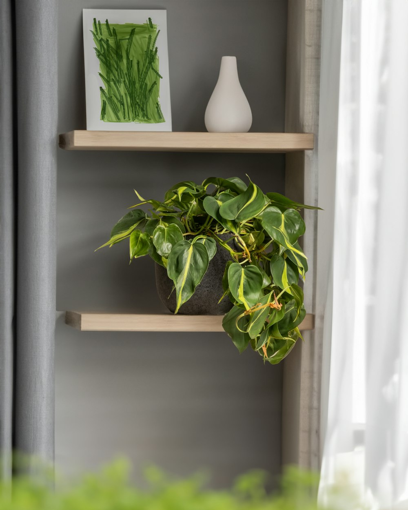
the upper wooden shelf @ (x=187, y=140) longest dimension - 0.53 m
the white picture frame @ (x=126, y=74) width, estimated - 0.19 m
the dark gray pot @ (x=202, y=290) ↔ the upper wooden shelf @ (x=187, y=140) distance - 0.32 m
depth reading for the white ceramic vase @ (x=228, y=102) - 1.80 m
the white ceramic vase @ (x=228, y=102) end-to-end length - 0.16 m
